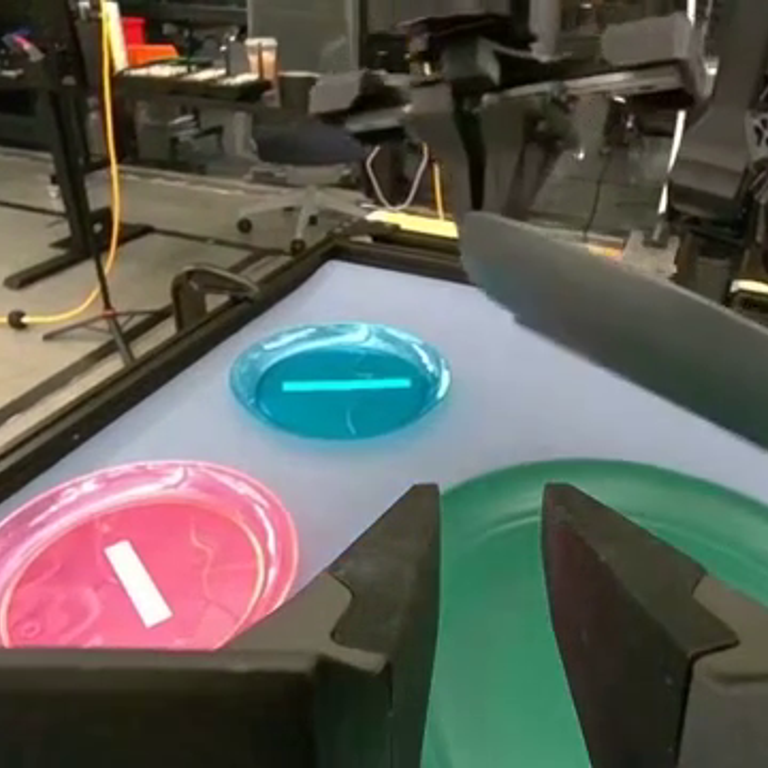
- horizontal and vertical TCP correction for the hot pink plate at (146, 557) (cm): 15 to the left and 15 down
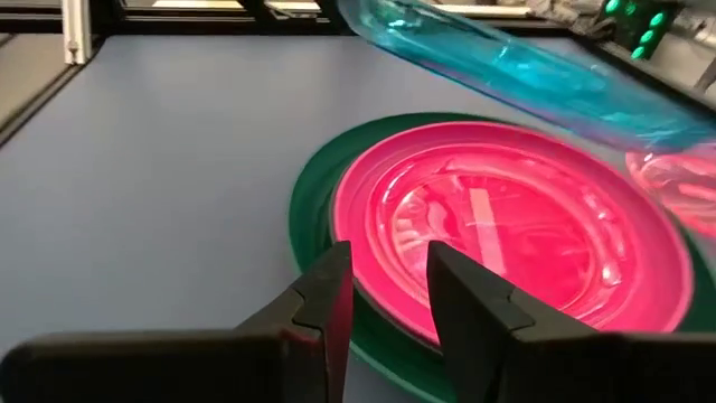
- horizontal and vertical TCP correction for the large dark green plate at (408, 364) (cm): 1 to the right and 7 down
